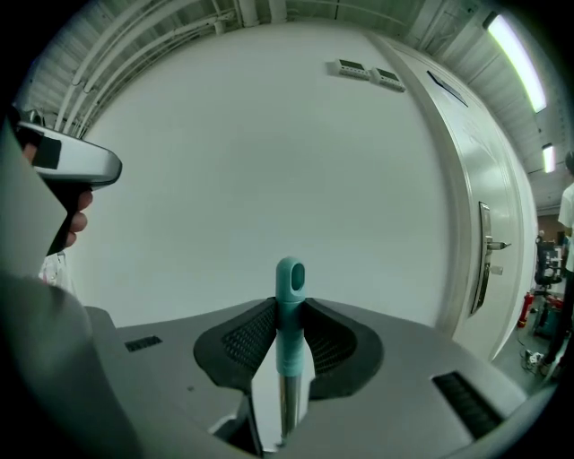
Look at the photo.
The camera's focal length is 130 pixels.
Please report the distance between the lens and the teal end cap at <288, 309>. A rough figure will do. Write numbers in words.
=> Ten centimetres.
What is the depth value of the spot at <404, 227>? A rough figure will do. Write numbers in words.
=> Twenty centimetres.
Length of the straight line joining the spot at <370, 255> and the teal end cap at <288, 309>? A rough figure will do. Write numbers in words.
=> Sixteen centimetres.
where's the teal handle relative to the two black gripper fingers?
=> The teal handle is between the two black gripper fingers.
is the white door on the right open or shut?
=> Looks shut.
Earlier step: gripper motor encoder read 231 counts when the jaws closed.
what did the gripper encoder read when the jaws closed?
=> It read 231 counts when the jaws closed.
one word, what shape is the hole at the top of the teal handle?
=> Oval
